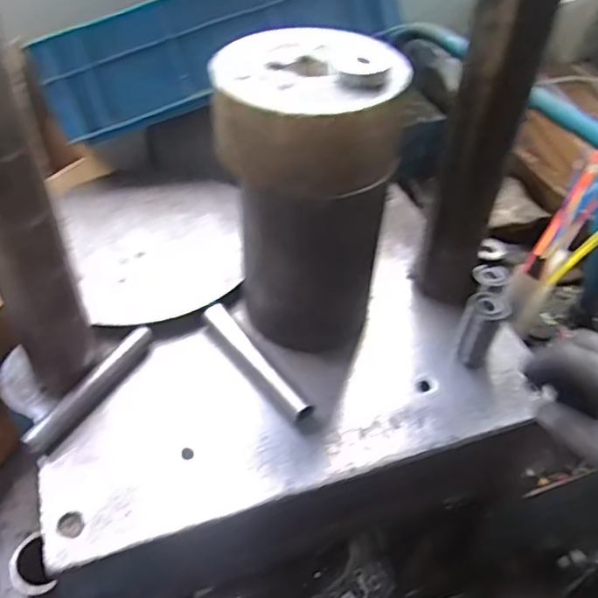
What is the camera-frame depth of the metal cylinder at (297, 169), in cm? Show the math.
Edge pixels: (332, 28), (275, 344)
True size parallel to the image plane ≈ 28.6 cm
Size in pixels = √((332 - 275)² + (344 - 28)²) = 321 px
Focal length ≈ 600 px
Depth = focal length · true size / size in pixels = 600 · 28.6 / 321 = 53.5 cm
